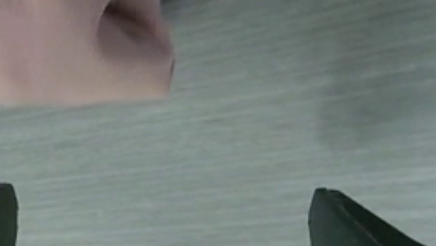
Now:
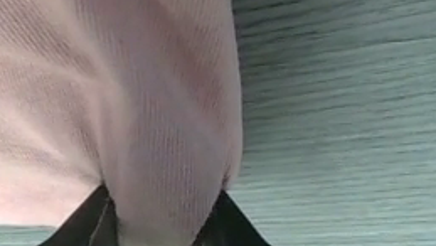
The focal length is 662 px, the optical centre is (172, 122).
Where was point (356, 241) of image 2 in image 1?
[268, 103]
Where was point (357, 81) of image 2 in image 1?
out of view
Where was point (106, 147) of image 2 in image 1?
out of view
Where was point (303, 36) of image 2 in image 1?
out of view
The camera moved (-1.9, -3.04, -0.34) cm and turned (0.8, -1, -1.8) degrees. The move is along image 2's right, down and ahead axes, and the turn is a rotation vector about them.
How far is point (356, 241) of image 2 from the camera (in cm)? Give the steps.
In image 1: (268, 103)
Lens distortion: small
With the camera's turn undone = (268, 103) rotated by (-0.8, 1, 1.8) degrees = (280, 115)
Parallax in y = 115 - 241 = -126 px
Pixels from centre = 115 - 122 = -7 px
Depth = (focal length * move down - pixels from centre * move ahead) / parallax = (662 * (-3.04) - (-7) * (-0.34)) / (-126) = (-2012.48 - 2.38) / (-126) = -2014.86 / (-126) = 16.0 cm
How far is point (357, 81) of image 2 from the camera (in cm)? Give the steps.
In image 1: out of view, so can't triangulate
Depth by eye ≈ 12.6 cm
